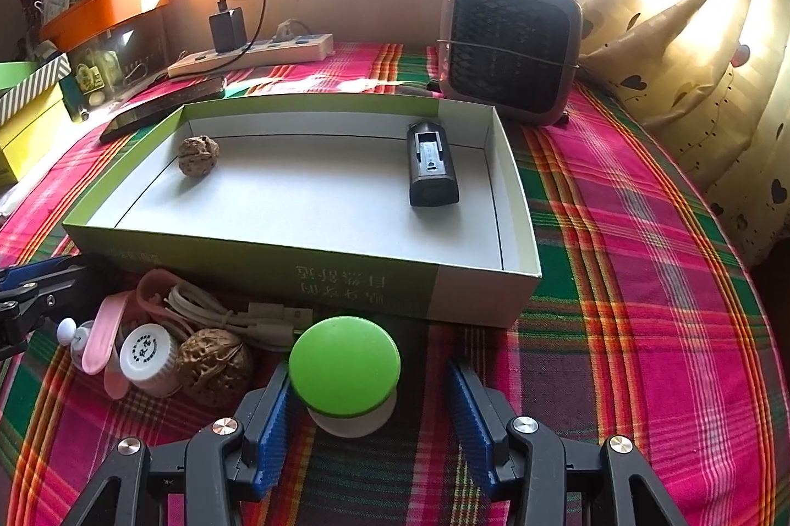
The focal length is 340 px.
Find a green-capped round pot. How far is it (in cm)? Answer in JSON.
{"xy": [344, 369], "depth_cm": 9.5}
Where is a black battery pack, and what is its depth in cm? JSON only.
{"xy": [431, 170], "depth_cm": 17.1}
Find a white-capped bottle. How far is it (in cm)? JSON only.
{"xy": [148, 354], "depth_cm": 10.9}
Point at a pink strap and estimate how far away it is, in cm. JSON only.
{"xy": [104, 340], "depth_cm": 10.6}
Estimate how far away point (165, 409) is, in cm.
11.3
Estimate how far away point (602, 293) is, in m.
0.145
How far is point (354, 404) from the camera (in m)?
0.089
